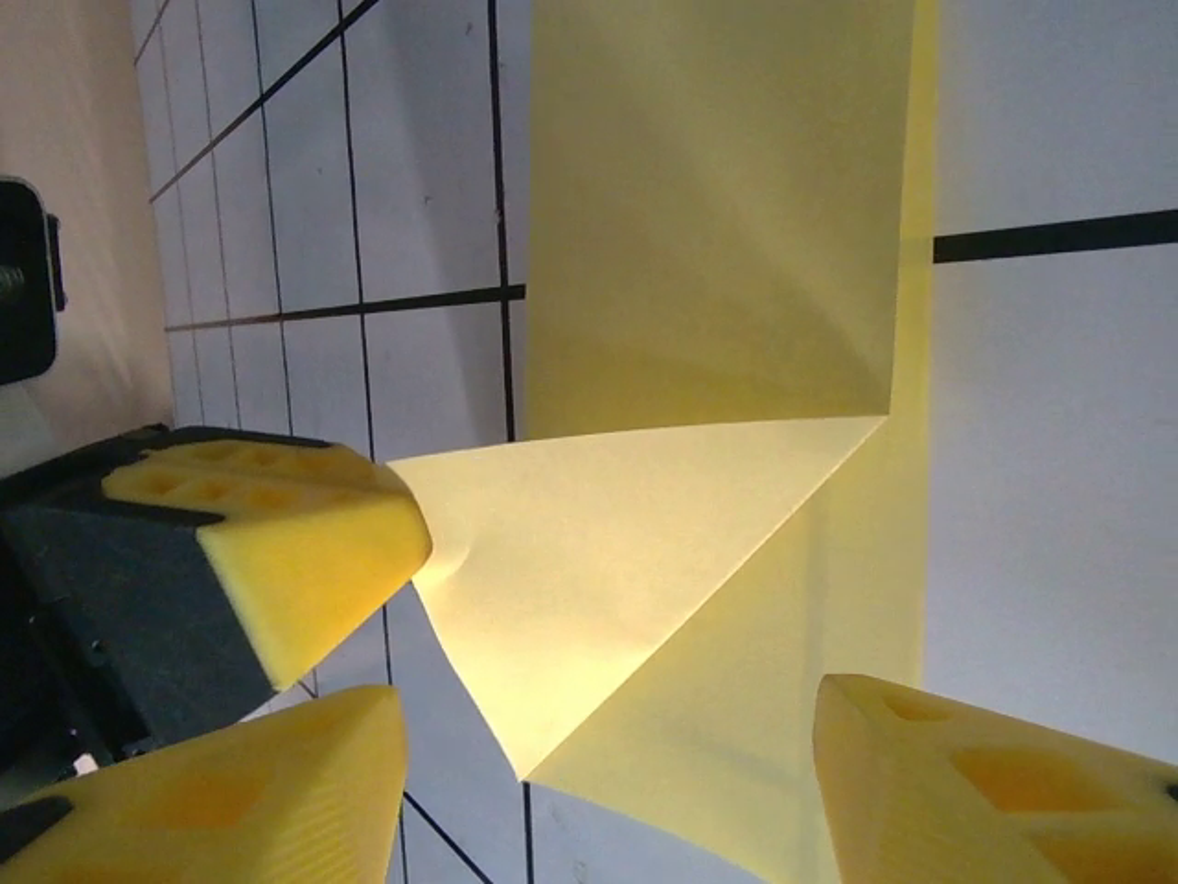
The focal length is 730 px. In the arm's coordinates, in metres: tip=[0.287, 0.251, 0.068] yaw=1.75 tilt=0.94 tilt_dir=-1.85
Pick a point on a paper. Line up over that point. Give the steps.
Paper: at (792, 535)
Going straight down, the gripper lands at: (852, 619)
Error right in the image ≈ -0.012 m
Error up in the image ≈ 0.013 m
Image right, in the arm's axes = (cos(yaw), sin(yaw)) = (cos(1.75), sin(1.75)) = (-0.178, 0.984)
Image up, in the arm's axes = (-sin(yaw), cos(yaw)) = (-0.984, -0.178)
Move = error right × image right + error up × image up = -0.012 × (-0.178, 0.984) + 0.013 × (-0.984, -0.178) = (-0.011, -0.014) m
Goal = tip + move = (0.287, 0.251) + (-0.011, -0.014) = (0.276, 0.237) m
Length of the move = √((-0.011)² + (-0.014)²) = 0.018 m
Lined up already (within 0.02 m)? 0.018 < 0.02, so yes
